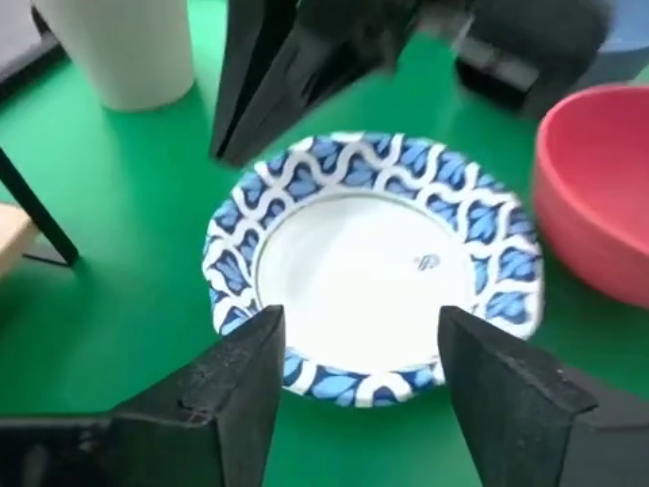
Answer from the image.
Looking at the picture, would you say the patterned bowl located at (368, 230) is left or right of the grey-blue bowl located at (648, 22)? left
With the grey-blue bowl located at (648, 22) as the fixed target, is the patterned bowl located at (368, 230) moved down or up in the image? up
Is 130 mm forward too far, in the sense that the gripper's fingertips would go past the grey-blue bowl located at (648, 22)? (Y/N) N
